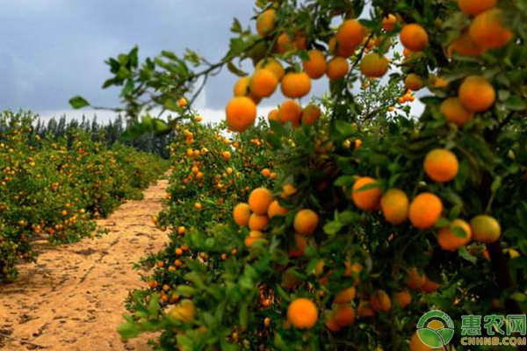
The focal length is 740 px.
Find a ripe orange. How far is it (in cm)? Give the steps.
Location: (490, 30)
Opposite edges: (474, 18), (508, 42)
Span in pixels = √((508 - 474)² + (42 - 18)²) = 42 px
True span ≈ 7.2 cm
Depth = focal length × true span / span in pixels = 740 × 7.2 / 42 = 126.9 cm
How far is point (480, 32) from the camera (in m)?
1.307
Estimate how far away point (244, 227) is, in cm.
158.0
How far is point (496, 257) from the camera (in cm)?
159.4
